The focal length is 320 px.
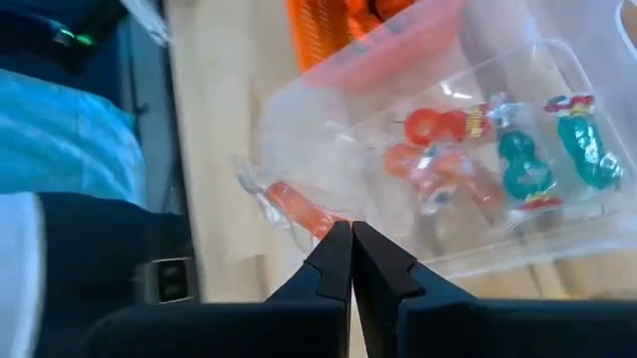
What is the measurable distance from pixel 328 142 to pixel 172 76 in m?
0.269

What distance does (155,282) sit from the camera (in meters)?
0.310

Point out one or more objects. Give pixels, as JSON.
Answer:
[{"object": "red-orange candy", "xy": [297, 210]}]

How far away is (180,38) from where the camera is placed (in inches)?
16.53

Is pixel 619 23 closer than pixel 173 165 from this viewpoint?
Yes

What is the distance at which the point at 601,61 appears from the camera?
0.610 ft

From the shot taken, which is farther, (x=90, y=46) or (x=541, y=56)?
(x=90, y=46)

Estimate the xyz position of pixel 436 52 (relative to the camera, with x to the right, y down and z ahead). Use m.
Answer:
(0.080, -0.093, 0.233)

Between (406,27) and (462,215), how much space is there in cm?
12.4

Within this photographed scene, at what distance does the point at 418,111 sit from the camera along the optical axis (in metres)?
0.239

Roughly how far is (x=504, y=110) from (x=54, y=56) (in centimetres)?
68.7

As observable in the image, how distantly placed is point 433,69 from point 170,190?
1.027ft

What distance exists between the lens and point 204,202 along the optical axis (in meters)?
0.357

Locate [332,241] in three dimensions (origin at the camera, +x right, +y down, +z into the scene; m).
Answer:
(0.002, 0.016, 0.087)

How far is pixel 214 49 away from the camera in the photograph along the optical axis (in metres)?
0.379

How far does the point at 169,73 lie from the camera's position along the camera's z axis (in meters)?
0.423

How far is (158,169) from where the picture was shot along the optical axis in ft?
1.323

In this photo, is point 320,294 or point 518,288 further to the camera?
point 518,288
